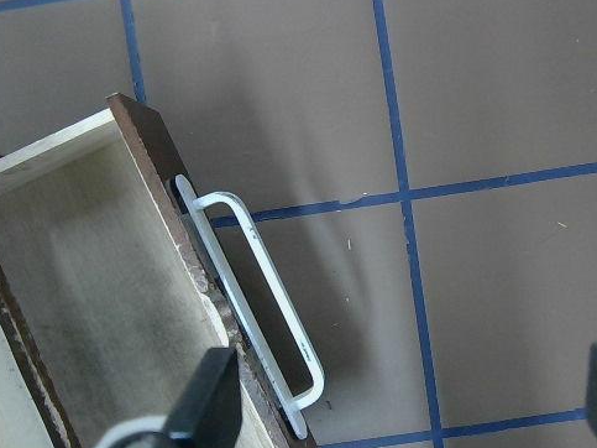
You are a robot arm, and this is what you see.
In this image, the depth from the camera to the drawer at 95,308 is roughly 46.7 centimetres.
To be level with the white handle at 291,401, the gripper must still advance 22.3 centimetres.
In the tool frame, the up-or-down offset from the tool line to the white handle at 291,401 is 13.8 centimetres down.
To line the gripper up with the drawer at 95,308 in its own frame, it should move 24.0 centimetres to the left and 9.6 centimetres down.
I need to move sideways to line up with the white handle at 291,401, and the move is 7.3 centimetres to the left.
